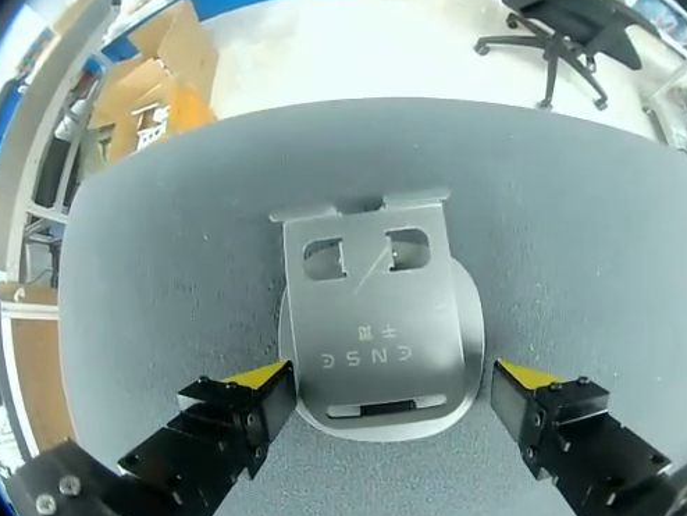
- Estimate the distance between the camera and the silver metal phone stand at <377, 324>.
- 9.9 centimetres
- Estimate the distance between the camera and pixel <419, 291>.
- 9.9 centimetres
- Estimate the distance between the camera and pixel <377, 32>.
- 105.1 centimetres
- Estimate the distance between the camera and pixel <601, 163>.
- 11.2 centimetres
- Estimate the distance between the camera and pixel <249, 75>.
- 112.5 centimetres
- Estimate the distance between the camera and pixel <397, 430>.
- 10.9 centimetres
